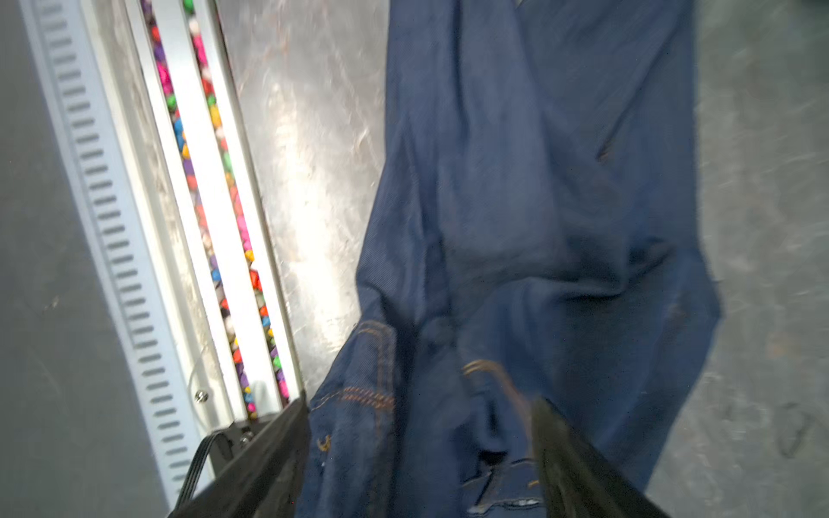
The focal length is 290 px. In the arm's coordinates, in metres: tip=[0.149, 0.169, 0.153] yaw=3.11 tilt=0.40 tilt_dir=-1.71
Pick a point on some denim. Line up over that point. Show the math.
Denim: pixel (533, 283)
Spot straight below the gripper: (405, 306)
Gap right in the image ~ 0.096 m
Gap up in the image ~ 0.019 m
Image right, in the arm's axes = (cos(yaw), sin(yaw)) = (cos(3.11), sin(3.11)) = (-1.000, 0.032)
Image up, in the arm's axes = (-sin(yaw), cos(yaw)) = (-0.032, -1.000)
Move = gap right * image right + gap up * image up = 0.096 * (-1.000, 0.032) + 0.019 * (-0.032, -1.000) = (-0.097, -0.016) m
Target = tip + move = (0.149, 0.169) + (-0.097, -0.016) = (0.052, 0.153) m
Length of the move = sqrt((-0.097)**2 + (-0.016)**2) = 0.098 m
Lined up to begin with (within 0.02 m)? 0.098 >= 0.02, so no
